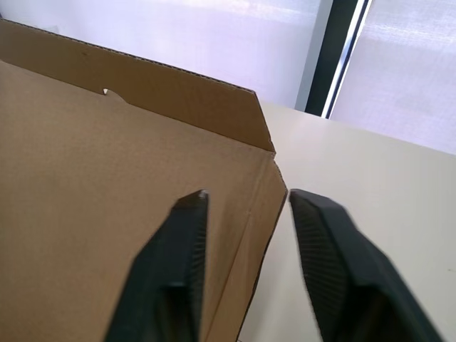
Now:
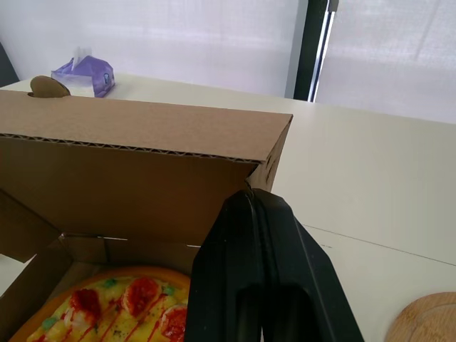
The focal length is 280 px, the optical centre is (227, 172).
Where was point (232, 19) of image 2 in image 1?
out of view
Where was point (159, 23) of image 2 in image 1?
out of view
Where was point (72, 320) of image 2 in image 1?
out of view
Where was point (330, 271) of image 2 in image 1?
on the gripper
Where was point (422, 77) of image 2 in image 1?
out of view
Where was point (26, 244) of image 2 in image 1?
out of view
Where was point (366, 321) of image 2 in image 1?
out of view
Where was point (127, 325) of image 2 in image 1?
out of view
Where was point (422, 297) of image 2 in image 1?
out of view
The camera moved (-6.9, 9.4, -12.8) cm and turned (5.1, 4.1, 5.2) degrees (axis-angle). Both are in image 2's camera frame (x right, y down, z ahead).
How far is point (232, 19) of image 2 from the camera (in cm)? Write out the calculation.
Same point in image 1: out of view, so can't triangulate
Depth ≈ 76.6 cm
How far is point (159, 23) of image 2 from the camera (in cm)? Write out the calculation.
Same point in image 1: out of view, so can't triangulate
Depth ≈ 83.6 cm
